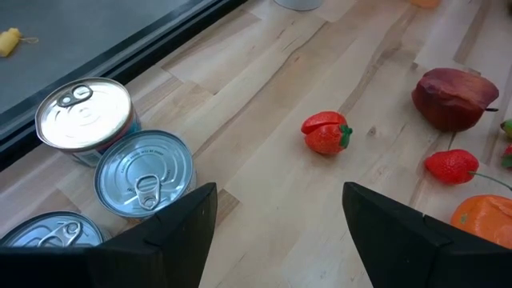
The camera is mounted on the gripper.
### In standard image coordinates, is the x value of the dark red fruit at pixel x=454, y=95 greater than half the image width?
Yes

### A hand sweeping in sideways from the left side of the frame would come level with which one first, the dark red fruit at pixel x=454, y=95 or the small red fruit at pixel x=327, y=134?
The small red fruit

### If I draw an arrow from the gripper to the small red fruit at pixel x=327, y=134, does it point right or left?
Right

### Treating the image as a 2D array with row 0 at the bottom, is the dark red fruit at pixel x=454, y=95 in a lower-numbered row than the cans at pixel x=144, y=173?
No

